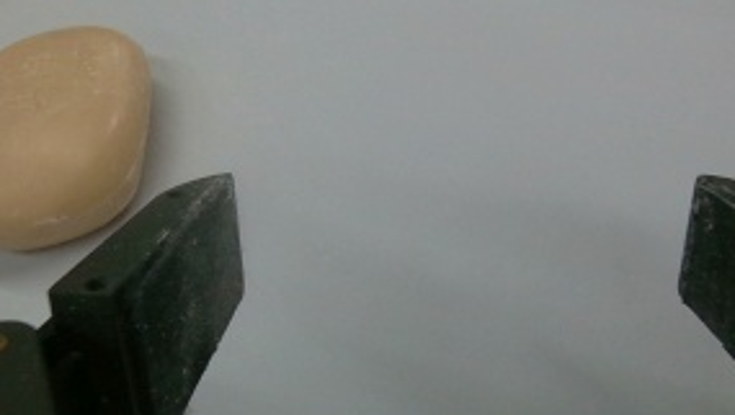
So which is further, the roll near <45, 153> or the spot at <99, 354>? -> The roll near <45, 153>.
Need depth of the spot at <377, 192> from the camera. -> 6.4 inches.
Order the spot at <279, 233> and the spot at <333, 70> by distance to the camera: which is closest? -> The spot at <279, 233>.
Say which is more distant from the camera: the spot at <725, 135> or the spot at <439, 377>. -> The spot at <725, 135>.
